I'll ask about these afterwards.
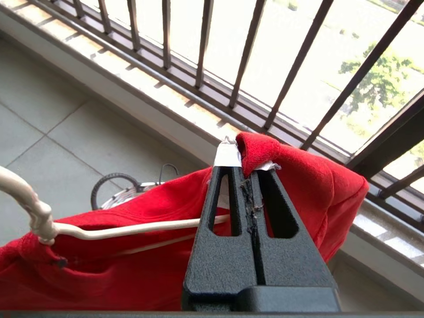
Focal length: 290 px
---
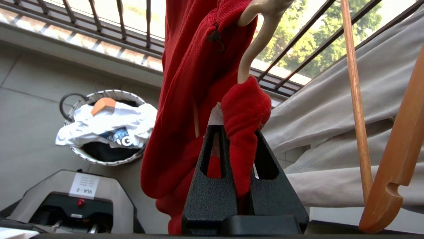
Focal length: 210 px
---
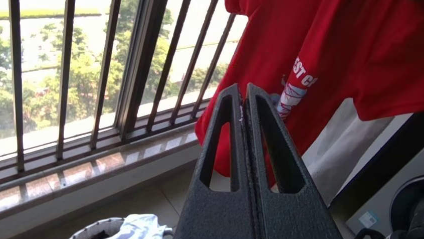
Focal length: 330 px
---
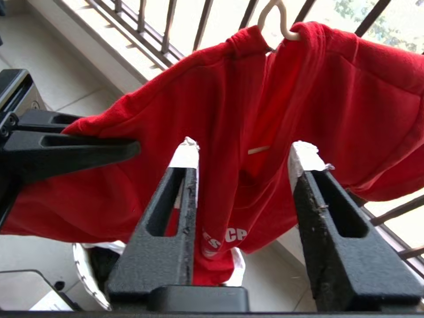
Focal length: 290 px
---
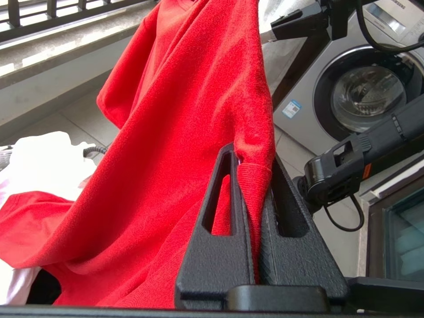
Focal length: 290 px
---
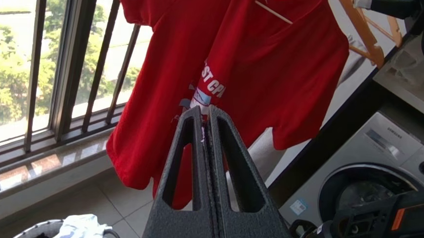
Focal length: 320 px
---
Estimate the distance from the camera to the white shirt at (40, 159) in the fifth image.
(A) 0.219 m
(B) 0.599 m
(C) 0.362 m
B

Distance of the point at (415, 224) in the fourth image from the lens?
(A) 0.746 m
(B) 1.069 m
A

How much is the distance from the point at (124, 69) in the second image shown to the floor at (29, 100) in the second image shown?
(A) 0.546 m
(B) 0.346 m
A

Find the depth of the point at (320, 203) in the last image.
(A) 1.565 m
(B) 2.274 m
A

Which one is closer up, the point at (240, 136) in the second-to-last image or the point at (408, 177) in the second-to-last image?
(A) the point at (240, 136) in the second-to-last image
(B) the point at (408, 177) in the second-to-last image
A

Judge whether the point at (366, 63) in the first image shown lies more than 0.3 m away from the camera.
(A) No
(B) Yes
B

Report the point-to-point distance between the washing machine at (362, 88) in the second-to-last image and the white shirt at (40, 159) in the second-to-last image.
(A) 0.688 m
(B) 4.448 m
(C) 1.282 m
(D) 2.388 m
C

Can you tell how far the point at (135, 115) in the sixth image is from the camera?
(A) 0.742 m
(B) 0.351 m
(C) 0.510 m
A

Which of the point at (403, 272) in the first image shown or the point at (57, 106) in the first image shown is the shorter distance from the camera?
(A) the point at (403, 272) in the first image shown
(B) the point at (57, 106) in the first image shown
A

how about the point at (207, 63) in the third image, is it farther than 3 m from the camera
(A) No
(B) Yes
A

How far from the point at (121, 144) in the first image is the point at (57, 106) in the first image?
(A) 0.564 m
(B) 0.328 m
B

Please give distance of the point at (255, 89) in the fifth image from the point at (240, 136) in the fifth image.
0.024 m

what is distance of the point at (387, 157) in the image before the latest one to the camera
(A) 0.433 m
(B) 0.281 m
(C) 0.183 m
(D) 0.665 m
A

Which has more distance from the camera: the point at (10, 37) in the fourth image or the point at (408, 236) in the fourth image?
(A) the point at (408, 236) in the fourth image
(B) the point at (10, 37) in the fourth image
B

